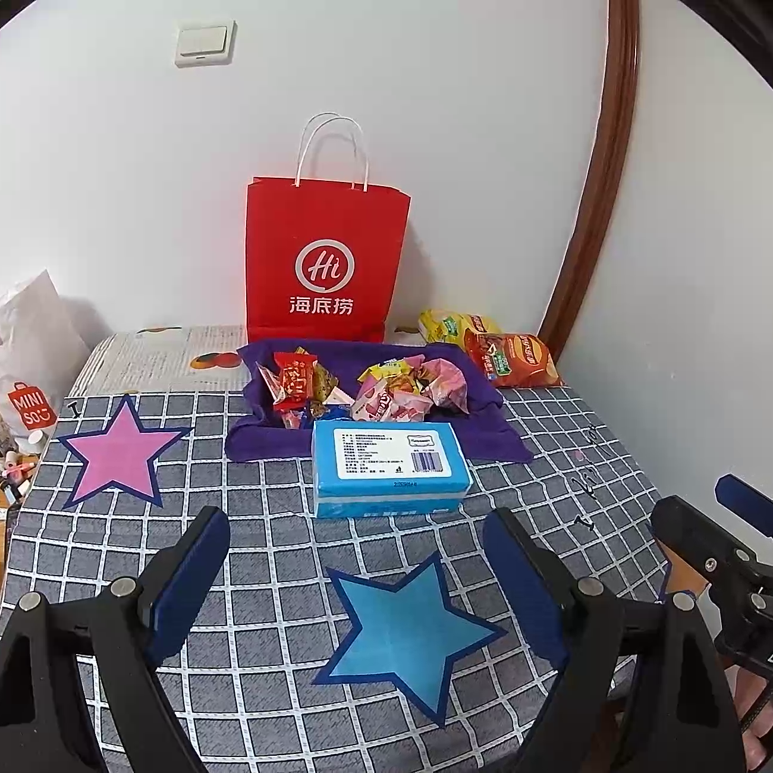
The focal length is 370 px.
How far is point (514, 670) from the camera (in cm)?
24.9
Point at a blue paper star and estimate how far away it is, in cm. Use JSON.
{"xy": [407, 637], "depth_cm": 27.0}
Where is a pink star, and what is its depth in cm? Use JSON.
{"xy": [119, 455], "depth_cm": 37.2}
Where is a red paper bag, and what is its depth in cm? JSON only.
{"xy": [324, 242], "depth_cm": 46.7}
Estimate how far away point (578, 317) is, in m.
0.739
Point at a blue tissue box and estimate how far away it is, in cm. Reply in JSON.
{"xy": [370, 468], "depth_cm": 34.7}
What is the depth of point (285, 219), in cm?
43.3
